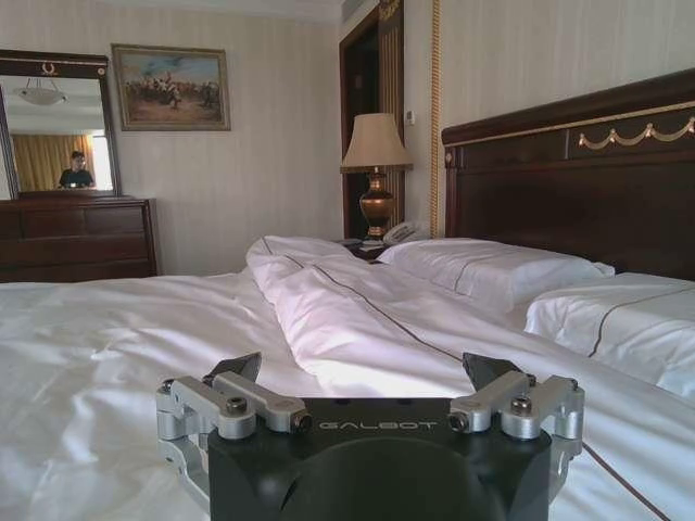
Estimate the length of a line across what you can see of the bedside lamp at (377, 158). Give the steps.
Real size ≈ 57.4 cm
Edge pixels: (362, 212), (391, 114)
Size in pixels = √((391 - 362)² + (212 - 114)²) = 102 px
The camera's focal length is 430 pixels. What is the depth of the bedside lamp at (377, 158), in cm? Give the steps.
Distance from the camera = focal length × real size / size in pixels = 430 × 57.4 / 102 = 242.0 cm
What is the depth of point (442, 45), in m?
2.134
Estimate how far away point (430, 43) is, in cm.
222.5
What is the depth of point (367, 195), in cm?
249.9
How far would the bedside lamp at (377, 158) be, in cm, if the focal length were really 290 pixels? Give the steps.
Distance from the camera = focal length × real size / size in pixels = 290 × 57.4 / 102 = 163.2 cm
